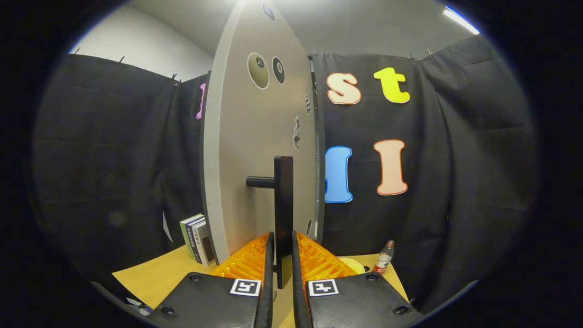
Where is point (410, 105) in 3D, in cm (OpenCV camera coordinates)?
(51.8, -29.1, 57.7)

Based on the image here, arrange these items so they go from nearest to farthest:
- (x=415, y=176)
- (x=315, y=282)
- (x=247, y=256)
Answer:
(x=315, y=282)
(x=247, y=256)
(x=415, y=176)

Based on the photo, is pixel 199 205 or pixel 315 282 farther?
pixel 199 205

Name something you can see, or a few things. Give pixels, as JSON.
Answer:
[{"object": "light wooden table", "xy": [165, 275]}, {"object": "pale shoe cabinet door", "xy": [255, 142]}, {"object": "black vertical bar handle", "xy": [283, 195]}, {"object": "small bottle", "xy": [383, 257]}]

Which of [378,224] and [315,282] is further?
[378,224]

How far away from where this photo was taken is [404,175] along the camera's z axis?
0.58 meters

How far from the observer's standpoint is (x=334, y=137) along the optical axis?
635 millimetres

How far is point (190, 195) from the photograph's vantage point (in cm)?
70.7

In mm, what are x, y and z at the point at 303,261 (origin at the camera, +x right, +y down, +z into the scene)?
(9, 74, 98)

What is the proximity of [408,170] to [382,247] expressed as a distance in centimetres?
38.3

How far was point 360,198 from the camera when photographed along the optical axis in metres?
0.61

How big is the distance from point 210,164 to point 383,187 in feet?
2.13

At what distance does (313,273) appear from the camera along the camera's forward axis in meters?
0.08

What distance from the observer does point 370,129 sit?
612 mm

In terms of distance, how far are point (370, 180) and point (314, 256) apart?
0.58 meters

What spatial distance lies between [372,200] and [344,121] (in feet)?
1.19

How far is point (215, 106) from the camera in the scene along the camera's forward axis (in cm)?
11.2

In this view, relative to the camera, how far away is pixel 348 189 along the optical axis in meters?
0.62
